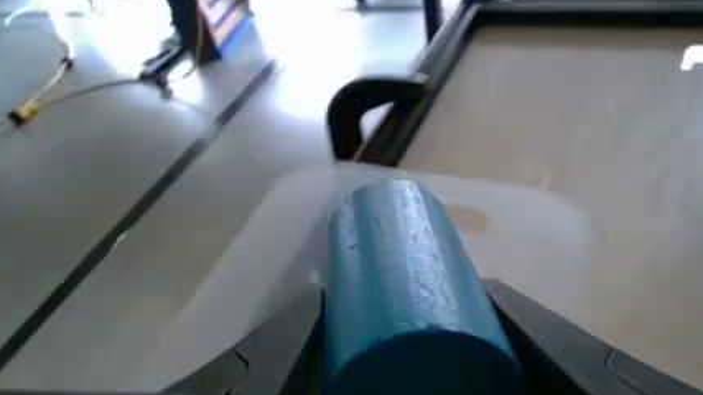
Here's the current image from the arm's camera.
Check: the blue cylinder block at pixel (414, 285) nearer than 0.1 meters to camera?
[1] Yes
[2] No
-> [1] Yes
Estimate the distance from the camera to the point at (395, 265).
[1] 0.157 meters
[2] 0.088 meters
-> [2] 0.088 meters
Calculate the distance from the blue cylinder block at pixel (414, 285) to the point at (310, 60).
[1] 2.468 meters
[2] 3.779 meters
[3] 1.612 meters
[4] 1.053 meters
-> [1] 2.468 meters
ok so the point at (119, 183) and the point at (346, 242), which one is further away from the camera in this shot
[1] the point at (119, 183)
[2] the point at (346, 242)
-> [1] the point at (119, 183)
Between the point at (150, 86) and the point at (379, 338), which is further from where the shot was taken?
[1] the point at (150, 86)
[2] the point at (379, 338)
-> [1] the point at (150, 86)
Is it the point at (264, 221) or the point at (310, 60) that's closer to the camera?
[1] the point at (310, 60)
[2] the point at (264, 221)
-> [2] the point at (264, 221)
